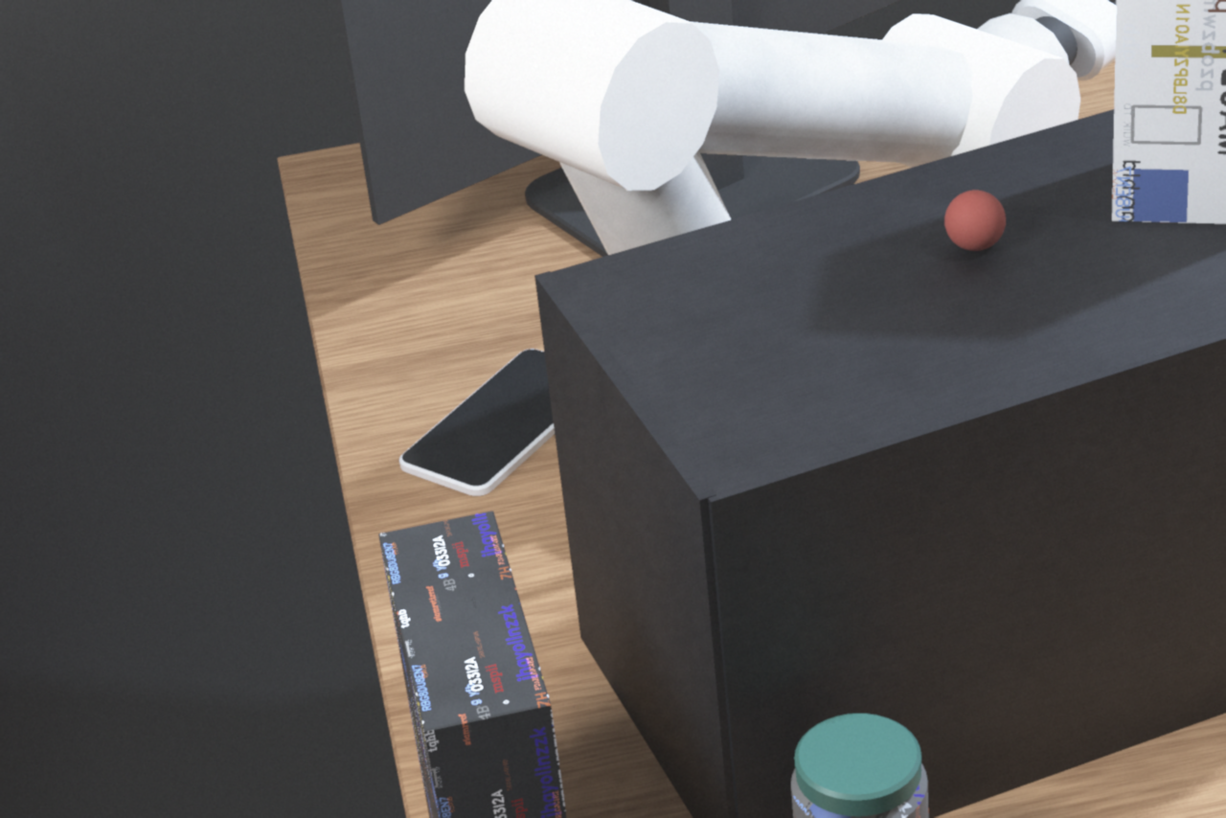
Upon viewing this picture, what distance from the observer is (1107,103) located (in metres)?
2.107

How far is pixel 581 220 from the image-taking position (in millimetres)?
2016

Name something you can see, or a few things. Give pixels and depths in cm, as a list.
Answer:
- phone (488, 430): 180.8 cm
- jar (859, 770): 134.0 cm

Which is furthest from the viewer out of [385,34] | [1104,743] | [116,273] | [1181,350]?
[116,273]

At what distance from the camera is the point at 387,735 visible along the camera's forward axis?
2762mm

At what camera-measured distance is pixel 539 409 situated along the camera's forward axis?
5.980ft

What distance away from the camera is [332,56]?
4.010 meters

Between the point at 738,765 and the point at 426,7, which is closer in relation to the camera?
the point at 738,765

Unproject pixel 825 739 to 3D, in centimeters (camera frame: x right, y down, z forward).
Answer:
(10.8, 16.8, 136.0)

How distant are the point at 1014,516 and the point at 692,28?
34.1 centimetres

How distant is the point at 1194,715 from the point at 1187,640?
6.0cm

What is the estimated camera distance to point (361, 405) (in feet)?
6.103

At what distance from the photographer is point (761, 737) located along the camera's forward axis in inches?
55.08

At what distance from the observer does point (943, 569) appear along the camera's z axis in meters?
1.385

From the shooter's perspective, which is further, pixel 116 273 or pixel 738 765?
pixel 116 273

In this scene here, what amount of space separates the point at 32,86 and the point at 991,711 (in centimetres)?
285.6

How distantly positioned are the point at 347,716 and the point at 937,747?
141.8cm

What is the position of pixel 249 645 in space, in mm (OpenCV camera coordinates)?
(-393, 255, 2901)
